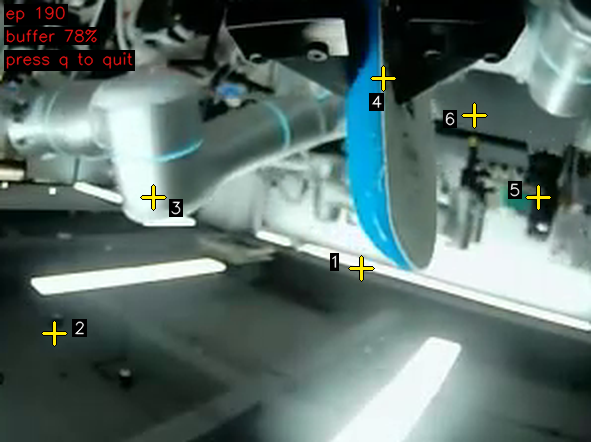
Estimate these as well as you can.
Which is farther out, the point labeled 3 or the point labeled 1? point labeled 1
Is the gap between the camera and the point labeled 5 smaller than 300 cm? nope
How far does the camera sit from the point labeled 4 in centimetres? 10
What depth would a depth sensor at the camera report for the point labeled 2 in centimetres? 317
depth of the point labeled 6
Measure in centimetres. 201
